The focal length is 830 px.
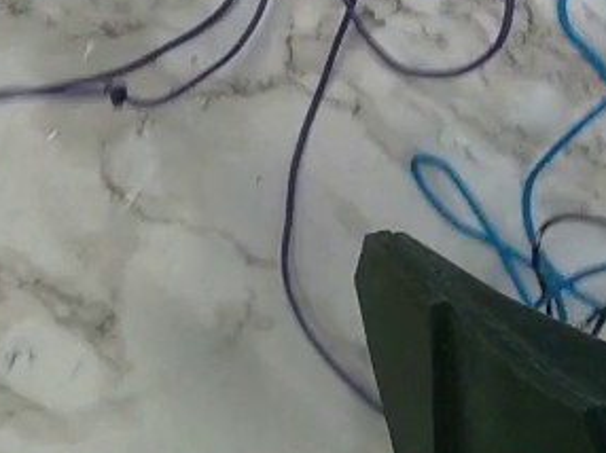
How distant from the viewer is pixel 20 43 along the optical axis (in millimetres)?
230

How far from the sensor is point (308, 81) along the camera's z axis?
22.2cm

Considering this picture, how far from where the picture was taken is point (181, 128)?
0.228 metres

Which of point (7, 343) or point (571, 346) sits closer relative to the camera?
point (571, 346)

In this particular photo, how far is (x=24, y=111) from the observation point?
233 millimetres

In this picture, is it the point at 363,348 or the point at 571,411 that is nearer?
the point at 571,411

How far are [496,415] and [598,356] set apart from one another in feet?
0.040

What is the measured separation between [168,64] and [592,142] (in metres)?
0.111

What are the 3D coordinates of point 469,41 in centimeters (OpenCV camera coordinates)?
(4.2, -4.7, 21.5)

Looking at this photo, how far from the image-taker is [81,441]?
0.802 feet

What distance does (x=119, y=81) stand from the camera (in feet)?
0.748

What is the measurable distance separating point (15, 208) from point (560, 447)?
19.2 cm

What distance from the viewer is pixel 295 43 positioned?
22.0cm

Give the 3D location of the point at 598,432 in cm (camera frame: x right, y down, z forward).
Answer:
(2.3, 1.6, 7.2)

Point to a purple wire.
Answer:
[308, 119]

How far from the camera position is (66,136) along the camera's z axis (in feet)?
0.762

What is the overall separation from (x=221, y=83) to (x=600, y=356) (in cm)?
15.1

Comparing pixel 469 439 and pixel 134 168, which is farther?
pixel 134 168
